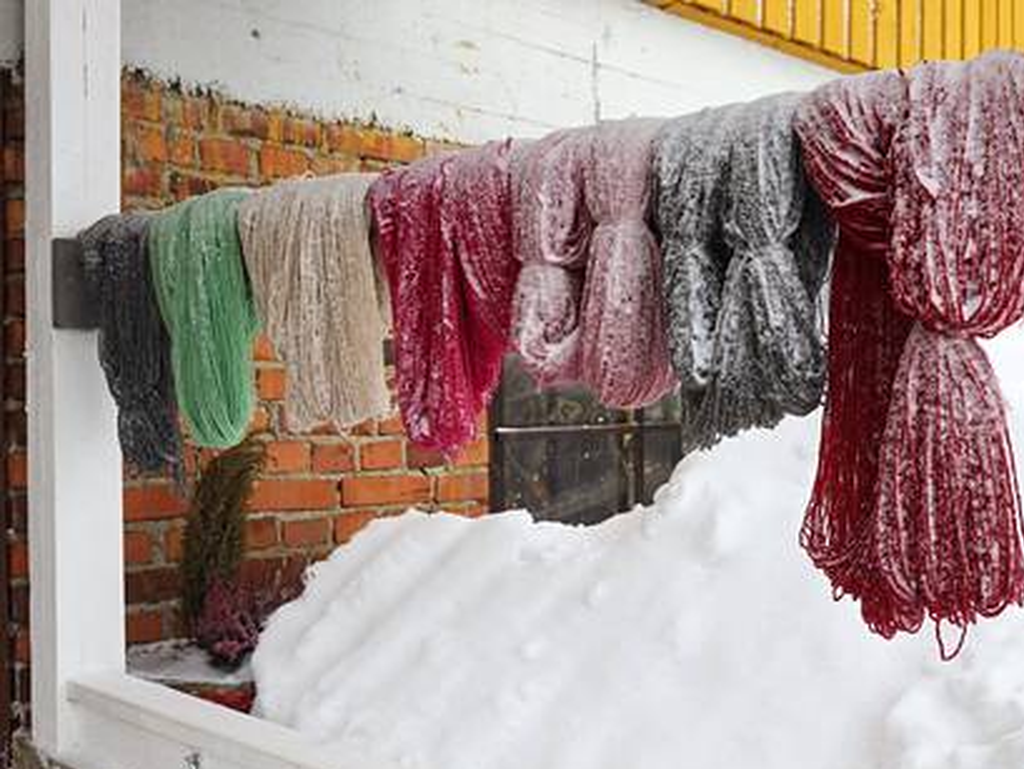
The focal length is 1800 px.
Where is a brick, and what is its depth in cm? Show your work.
Pixel: (386, 489)
Edges: (344, 492), (429, 489)
Size in pixels = sqrt((429 - 344)**2 + (492 - 489)**2) = 85 px
True size ~ 22.1 cm
Distance = focal length * true size / size in pixels = 1800 * 22.1 / 85 = 468.0 cm
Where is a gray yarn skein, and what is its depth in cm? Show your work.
Pixel: (742, 269)
Edges: (732, 106), (749, 427)
Size in pixels = sqrt((749 - 732)**2 + (427 - 106)**2) = 321 px
True size ~ 46.8 cm
Distance = focal length * true size / size in pixels = 1800 * 46.8 / 321 = 262.4 cm
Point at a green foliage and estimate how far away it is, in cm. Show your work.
Pixel: (219, 522)
Edges: (189, 624), (246, 439)
Size in pixels = sqrt((246 - 189)**2 + (624 - 439)**2) = 194 px
True size ~ 44.1 cm
Distance = focal length * true size / size in pixels = 1800 * 44.1 / 194 = 409.2 cm
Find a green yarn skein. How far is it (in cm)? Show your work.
Pixel: (206, 314)
Edges: (194, 199), (221, 447)
Size in pixels = sqrt((221 - 194)**2 + (447 - 199)**2) = 249 px
True size ~ 45.5 cm
Distance = focal length * true size / size in pixels = 1800 * 45.5 / 249 = 328.9 cm
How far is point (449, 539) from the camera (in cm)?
426.2
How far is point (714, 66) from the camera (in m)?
5.59
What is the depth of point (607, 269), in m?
2.72
